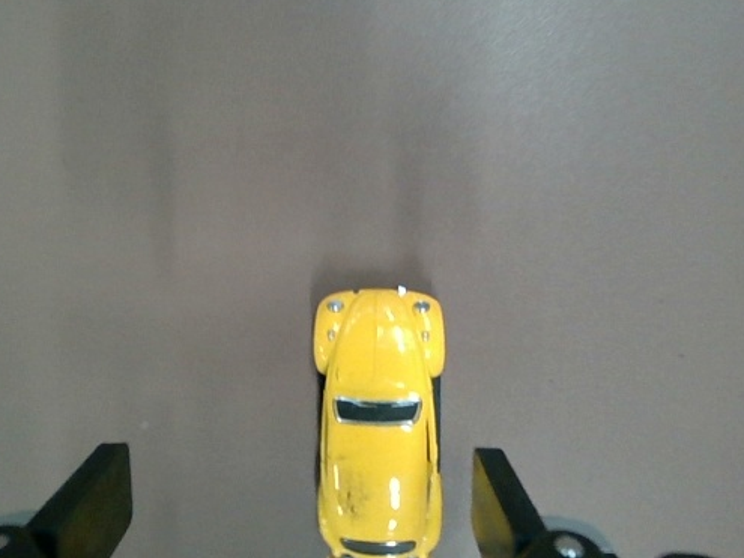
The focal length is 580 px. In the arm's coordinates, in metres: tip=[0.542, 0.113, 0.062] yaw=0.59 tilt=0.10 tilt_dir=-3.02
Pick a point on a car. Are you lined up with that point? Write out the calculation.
Car: pixel (379, 450)
Spot straight below the gripper: (321, 414)
Error right in the image ≈ 0.021 m
Error up in the image ≈ -0.010 m
Image right, in the arm's axes = (cos(yaw), sin(yaw)) = (cos(0.59), sin(0.59)) = (0.831, 0.556)
Image up, in the arm's axes = (-sin(yaw), cos(yaw)) = (-0.556, 0.831)
Move = error right · image right + error up · image up = 0.021 · (0.831, 0.556) + (-0.010) · (-0.556, 0.831) = (0.023, 0.003) m
New position = tip + move = (0.542, 0.113) + (0.023, 0.003) = (0.565, 0.116) m
Distance to move = √(0.023² + 0.003²) = 0.023 m
Lined up (within 0.02 m)? 0.023 ≥ 0.02, so no
